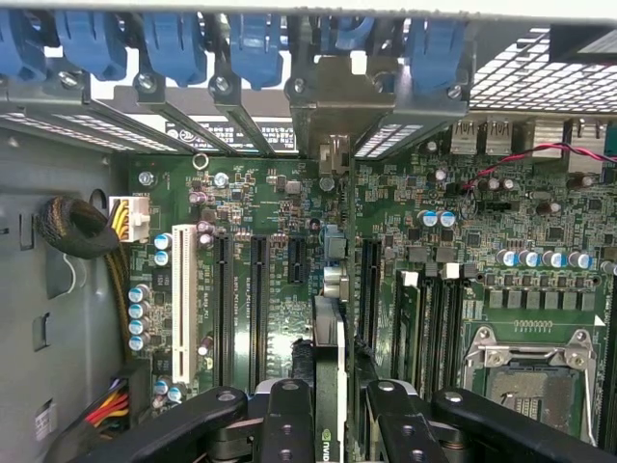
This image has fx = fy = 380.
**Between the green motherboard seen at [270, 192] and the blue slot latches seen at [255, 44], which is further from where the shot was taken?**
green motherboard

**Let me know the depth of the point at [236, 206]. Give it in millimeters. Leave out the unit.**
211

**Which is closest to the camera between the point at [461, 167] and the point at [98, 132]?**
point at [98, 132]

**Would the point at [39, 198] be more than 70 mm from the camera in this shot?**
yes

**Which is nearer to the camera, would you say: the point at [41, 178] or the point at [518, 206]?**
point at [41, 178]

